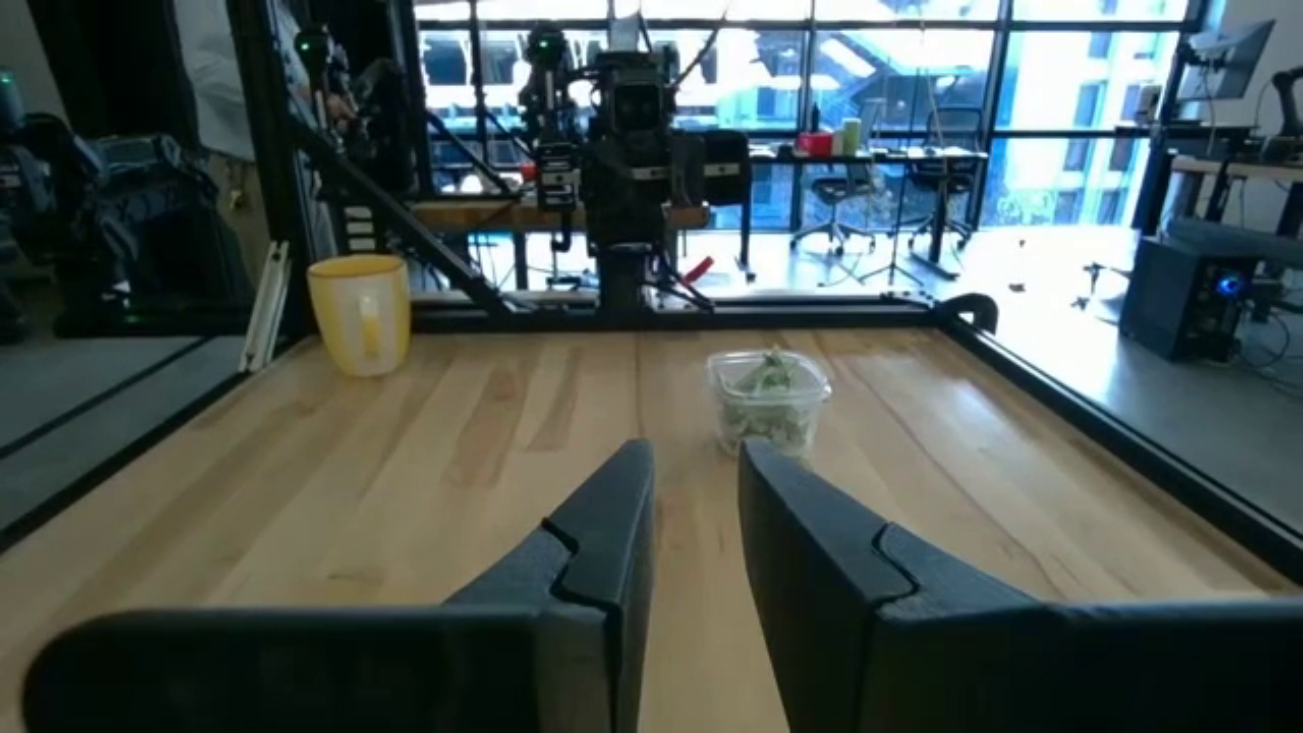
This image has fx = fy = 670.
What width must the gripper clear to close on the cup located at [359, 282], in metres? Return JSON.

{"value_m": 0.08}

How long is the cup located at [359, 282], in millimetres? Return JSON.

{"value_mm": 121}

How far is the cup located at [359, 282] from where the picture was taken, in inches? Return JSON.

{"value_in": 23}

